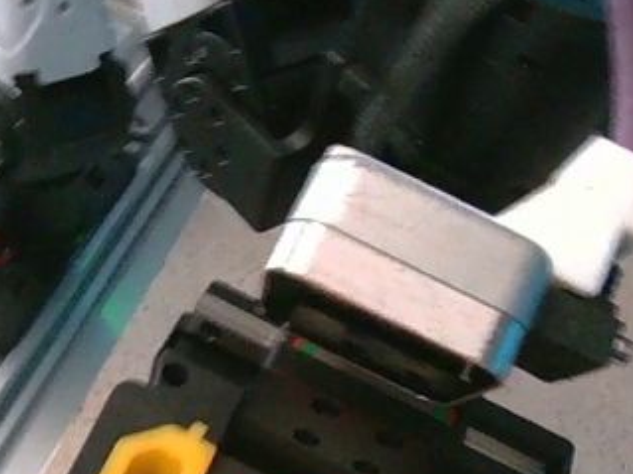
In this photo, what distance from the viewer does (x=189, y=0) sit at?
0.251 meters

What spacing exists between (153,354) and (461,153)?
0.319m

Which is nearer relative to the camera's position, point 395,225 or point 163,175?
point 395,225

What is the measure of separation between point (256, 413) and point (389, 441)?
3.1cm

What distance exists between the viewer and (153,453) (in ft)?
0.512

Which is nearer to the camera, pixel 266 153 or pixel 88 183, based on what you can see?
pixel 266 153

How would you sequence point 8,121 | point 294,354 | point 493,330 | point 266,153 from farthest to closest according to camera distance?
1. point 8,121
2. point 266,153
3. point 294,354
4. point 493,330

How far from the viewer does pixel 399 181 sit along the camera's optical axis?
0.125 m

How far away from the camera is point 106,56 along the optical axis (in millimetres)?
433

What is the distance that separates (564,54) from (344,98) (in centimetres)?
8.1

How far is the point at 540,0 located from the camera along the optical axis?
185 mm

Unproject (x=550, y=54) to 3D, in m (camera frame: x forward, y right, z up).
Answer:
(0.193, 0.056, 0.043)

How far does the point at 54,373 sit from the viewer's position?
458 millimetres

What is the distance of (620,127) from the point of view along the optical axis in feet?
0.499

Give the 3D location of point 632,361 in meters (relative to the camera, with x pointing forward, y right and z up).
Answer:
(0.601, 0.242, -0.097)

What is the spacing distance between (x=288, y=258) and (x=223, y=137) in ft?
0.476

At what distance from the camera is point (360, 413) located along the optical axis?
0.176 meters

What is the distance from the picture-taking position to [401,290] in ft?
0.389

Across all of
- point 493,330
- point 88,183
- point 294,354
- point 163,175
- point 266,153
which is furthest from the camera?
point 163,175

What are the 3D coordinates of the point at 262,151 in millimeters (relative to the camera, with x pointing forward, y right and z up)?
(250, -17, 27)

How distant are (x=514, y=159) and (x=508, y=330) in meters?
0.100

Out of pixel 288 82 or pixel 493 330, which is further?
pixel 288 82

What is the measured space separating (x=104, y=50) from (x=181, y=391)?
0.305m
